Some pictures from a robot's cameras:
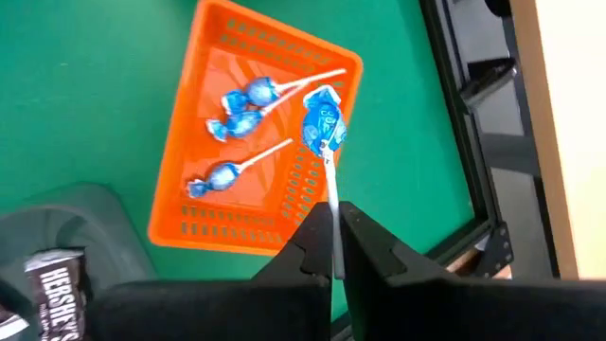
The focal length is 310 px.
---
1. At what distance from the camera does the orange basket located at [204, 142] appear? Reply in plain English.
About 24.0 cm from the camera.
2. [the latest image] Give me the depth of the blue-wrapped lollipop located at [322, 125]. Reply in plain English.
The camera is 12.3 cm from the blue-wrapped lollipop located at [322, 125].
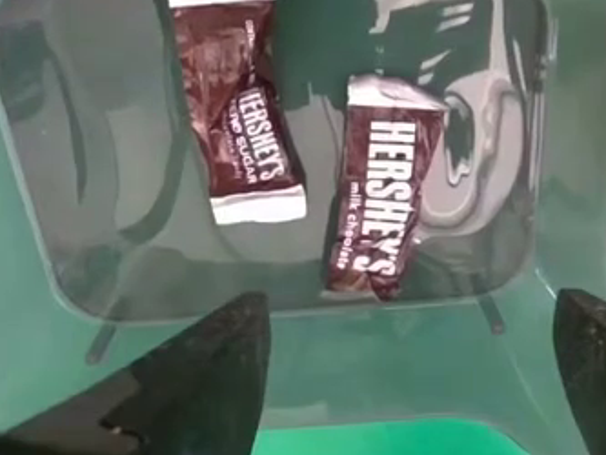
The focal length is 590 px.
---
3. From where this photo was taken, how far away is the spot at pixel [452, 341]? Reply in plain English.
I'd estimate 20.9 cm.
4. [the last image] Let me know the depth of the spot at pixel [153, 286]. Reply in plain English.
The camera is 22.5 cm from the spot at pixel [153, 286].
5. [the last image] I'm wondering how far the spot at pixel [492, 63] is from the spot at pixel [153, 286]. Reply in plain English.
About 14.3 cm, straight-line.
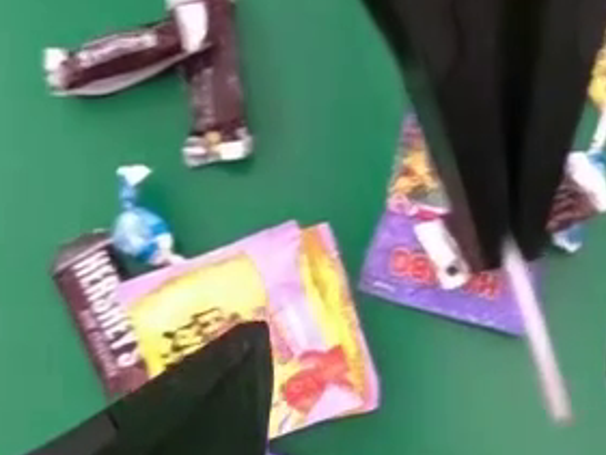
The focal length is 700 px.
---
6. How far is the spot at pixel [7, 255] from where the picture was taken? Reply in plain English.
The depth is 32.3 cm.
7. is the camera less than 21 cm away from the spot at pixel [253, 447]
yes
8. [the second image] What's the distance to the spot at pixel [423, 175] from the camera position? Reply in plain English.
Somewhere near 18.9 cm.
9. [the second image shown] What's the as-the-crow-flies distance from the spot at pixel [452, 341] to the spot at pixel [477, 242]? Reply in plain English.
Roughly 3.7 cm.
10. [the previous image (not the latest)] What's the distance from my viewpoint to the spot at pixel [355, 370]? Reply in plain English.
Depth: 20.3 cm.
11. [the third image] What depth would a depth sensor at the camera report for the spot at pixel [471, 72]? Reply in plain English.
The spot at pixel [471, 72] sits about 11.4 cm away.
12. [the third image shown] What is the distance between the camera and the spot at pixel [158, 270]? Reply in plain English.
Somewhere near 29.8 cm.
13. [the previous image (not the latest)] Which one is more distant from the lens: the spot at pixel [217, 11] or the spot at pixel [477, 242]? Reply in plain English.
The spot at pixel [477, 242] is more distant.
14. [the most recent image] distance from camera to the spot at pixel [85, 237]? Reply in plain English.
31.4 cm from the camera.
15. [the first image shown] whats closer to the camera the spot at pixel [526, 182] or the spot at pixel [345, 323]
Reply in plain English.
It looks like the spot at pixel [345, 323] is nearer.
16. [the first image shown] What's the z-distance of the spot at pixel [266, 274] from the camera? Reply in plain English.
Maybe 6.0 cm.
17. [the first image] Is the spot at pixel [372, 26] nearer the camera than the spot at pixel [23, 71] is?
no
